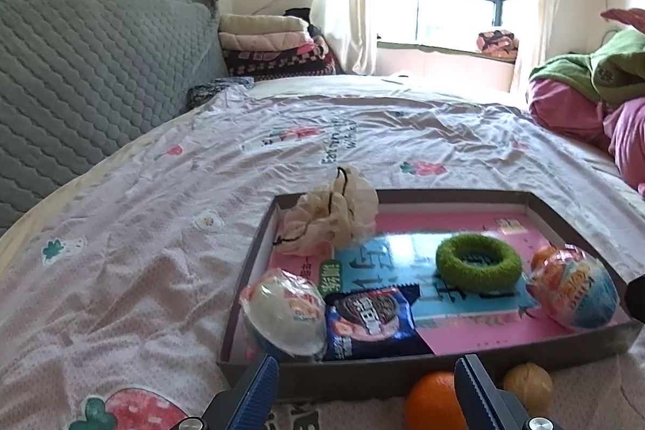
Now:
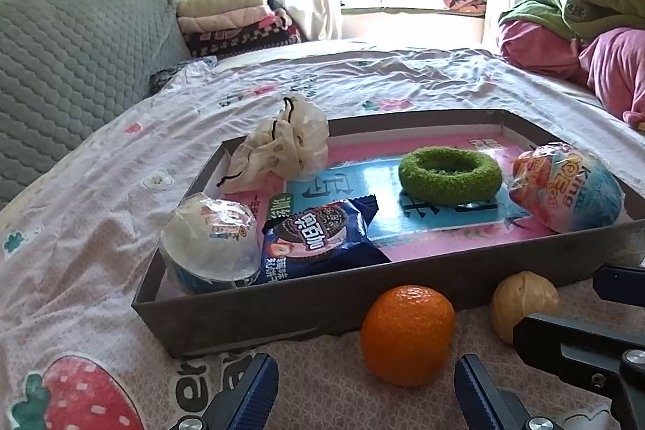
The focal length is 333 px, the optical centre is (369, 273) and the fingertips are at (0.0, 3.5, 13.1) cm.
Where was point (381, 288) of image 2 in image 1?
[423, 372]
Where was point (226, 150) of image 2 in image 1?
[277, 204]
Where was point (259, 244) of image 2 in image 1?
[326, 321]
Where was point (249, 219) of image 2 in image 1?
[319, 300]
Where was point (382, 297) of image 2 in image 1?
[423, 378]
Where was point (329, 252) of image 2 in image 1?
[386, 340]
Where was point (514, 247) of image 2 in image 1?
[524, 346]
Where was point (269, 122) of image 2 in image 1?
[325, 191]
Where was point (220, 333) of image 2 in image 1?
[285, 389]
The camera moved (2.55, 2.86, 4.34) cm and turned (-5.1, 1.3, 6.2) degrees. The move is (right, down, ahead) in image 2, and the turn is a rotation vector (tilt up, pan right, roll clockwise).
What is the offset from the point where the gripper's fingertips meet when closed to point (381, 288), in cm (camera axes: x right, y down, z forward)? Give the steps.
In image 1: (423, 372)
Lens distortion: too large to triangulate
Depth ≈ 13.6 cm
Right of the camera = (x - centre x) · depth / focal length = (381 - 369) · 13.6 / 333 = 0.5 cm
Down from the camera = (y - centre y) · depth / focal length = (288 - 273) · 13.6 / 333 = 0.6 cm
From the fingertips = (right, down, depth) - fingertips = (0.5, 0.6, 13.6) - (0.0, 3.5, 13.1) = (0.5, -2.9, 0.5) cm
Between the fingers? no
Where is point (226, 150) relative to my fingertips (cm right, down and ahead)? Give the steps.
In image 1: (277, 204)
Lens distortion: too large to triangulate
Depth ≈ 29.2 cm
Right of the camera ≈ -14.3 cm
Down from the camera ≈ -12.2 cm
From the fingertips = (right, down, depth) - fingertips = (-14.3, -12.2, 29.2) - (0.0, 3.5, 13.1) = (-14.3, -15.7, 16.1) cm
Between the fingers? no
